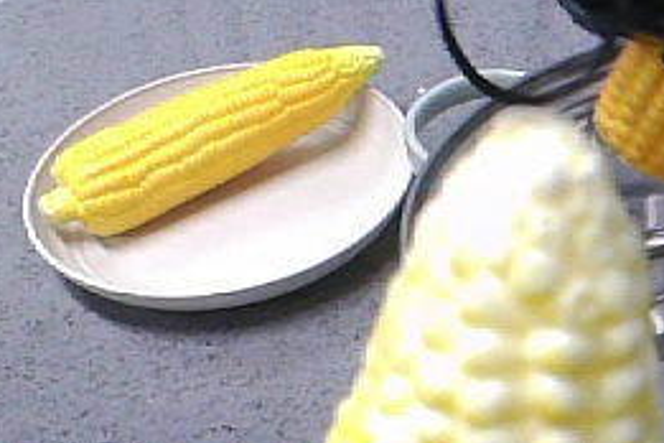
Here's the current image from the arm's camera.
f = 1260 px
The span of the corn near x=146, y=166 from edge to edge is 5.0 centimeters.
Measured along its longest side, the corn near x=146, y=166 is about 19.2 centimeters.
